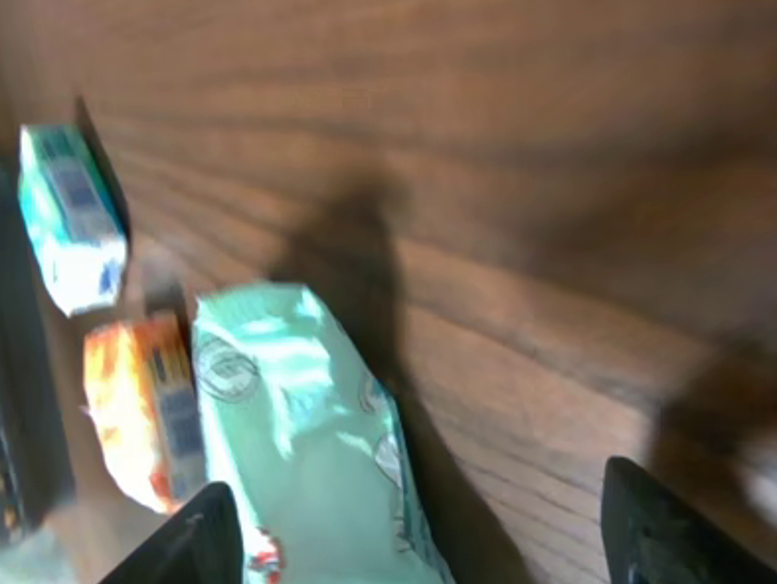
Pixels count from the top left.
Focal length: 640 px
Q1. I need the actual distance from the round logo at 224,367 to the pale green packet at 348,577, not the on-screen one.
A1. roughly 49 millimeters

